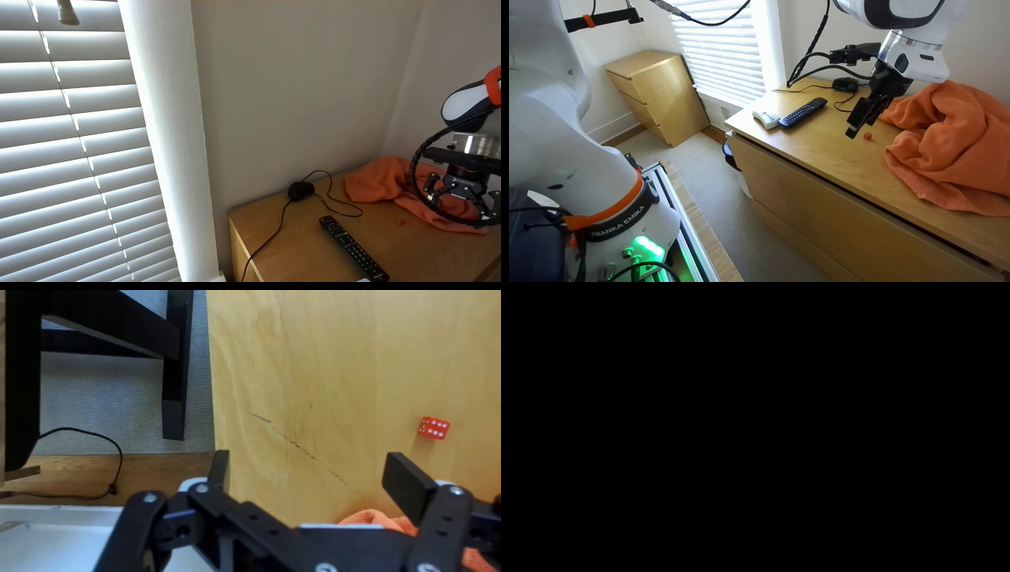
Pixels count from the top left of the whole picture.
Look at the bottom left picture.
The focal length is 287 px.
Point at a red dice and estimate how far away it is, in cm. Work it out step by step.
Location: (434, 427)
Edge pixels: (430, 438), (436, 418)
Size in pixels = √((436 - 430)² + (438 - 418)²) = 21 px
Actual size ≈ 1.7 cm
Distance = focal length · actual size / size in pixels = 287 · 1.7 / 21 = 23.2 cm
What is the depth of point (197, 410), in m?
1.07
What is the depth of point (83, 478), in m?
1.18
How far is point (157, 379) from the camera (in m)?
1.09
